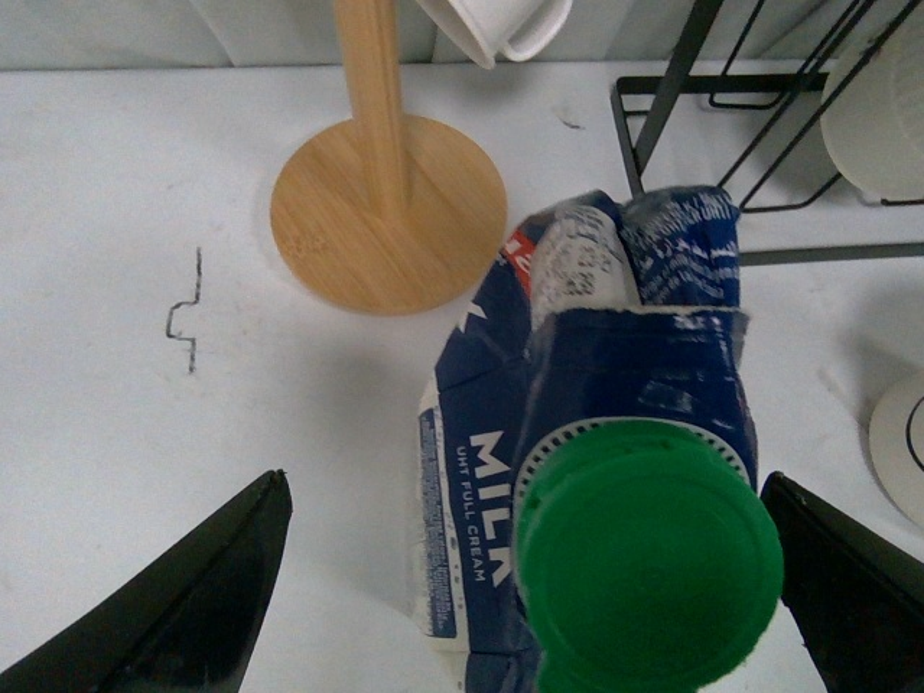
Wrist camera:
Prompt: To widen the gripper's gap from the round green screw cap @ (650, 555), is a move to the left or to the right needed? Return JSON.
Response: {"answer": "left"}

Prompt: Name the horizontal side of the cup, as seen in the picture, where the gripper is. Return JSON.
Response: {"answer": "left"}

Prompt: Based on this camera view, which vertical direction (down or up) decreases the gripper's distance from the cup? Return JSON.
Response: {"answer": "up"}

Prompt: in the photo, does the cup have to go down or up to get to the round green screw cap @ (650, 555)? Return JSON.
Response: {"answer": "down"}

